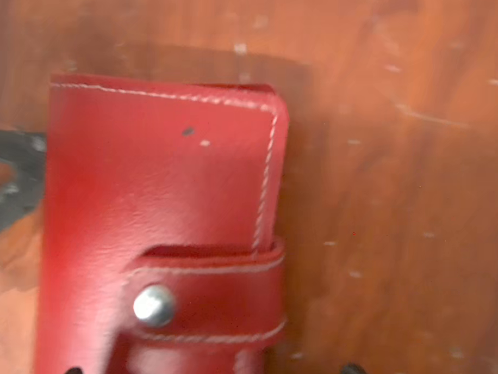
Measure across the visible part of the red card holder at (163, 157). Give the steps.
True size ~ 6.9 cm
Opposite edges: (41, 286), (281, 299)
Size in the image = sqrt((281 - 41)**2 + (299 - 286)**2) = 240 px
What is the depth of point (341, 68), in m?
0.101
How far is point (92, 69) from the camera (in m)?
0.130
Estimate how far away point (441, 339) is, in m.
0.094
